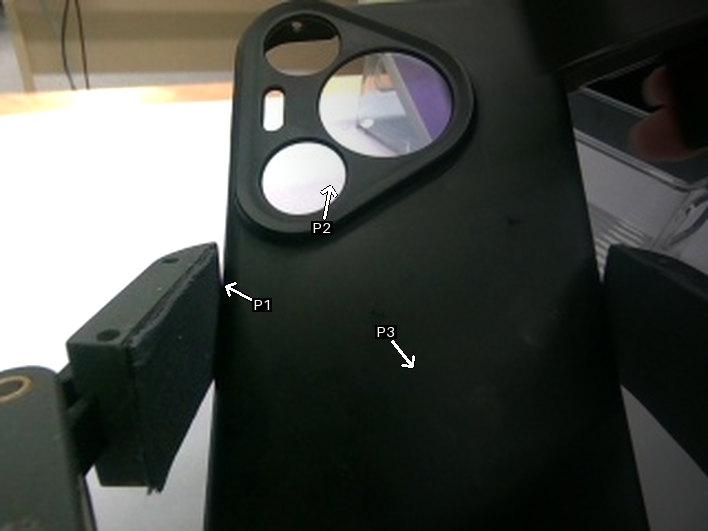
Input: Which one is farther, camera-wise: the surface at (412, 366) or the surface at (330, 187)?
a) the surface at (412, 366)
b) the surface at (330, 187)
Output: b
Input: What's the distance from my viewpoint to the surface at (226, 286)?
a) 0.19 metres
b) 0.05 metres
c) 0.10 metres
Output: c
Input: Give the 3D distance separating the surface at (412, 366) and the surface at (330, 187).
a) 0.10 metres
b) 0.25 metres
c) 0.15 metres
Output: b
